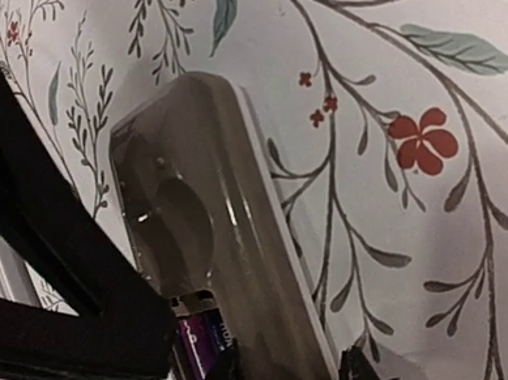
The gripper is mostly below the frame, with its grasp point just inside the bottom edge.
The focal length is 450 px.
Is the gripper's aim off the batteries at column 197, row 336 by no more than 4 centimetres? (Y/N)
Y
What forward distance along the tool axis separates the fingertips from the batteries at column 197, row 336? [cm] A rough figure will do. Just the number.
1
